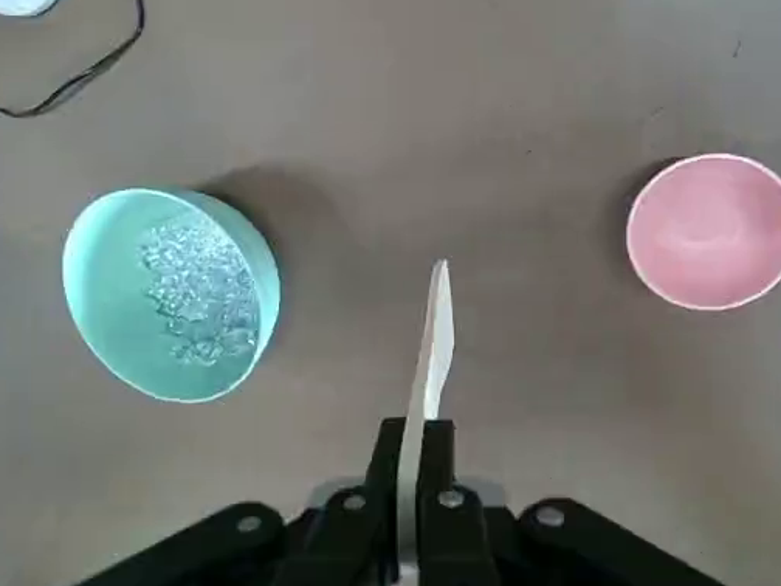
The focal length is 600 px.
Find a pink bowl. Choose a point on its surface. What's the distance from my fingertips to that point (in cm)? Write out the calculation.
Where the fingertips would meet: at (421, 444), depth ≈ 15.6 cm
Pink bowl: at (716, 219), depth ≈ 47.1 cm
Ahead = object depth − fingertip depth = 47.1 − 15.6 = 31.5 cm
Right of the fingertips ≈ 21.5 cm
Down from the fingertips ≈ -6.6 cm
Straight-line distance = √(ahead² + right² + down²) = √(31.5² + 21.5² + (-6.6)²) = 38.7 cm
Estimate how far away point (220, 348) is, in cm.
57.8
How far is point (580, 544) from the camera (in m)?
0.094
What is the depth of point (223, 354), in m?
0.576
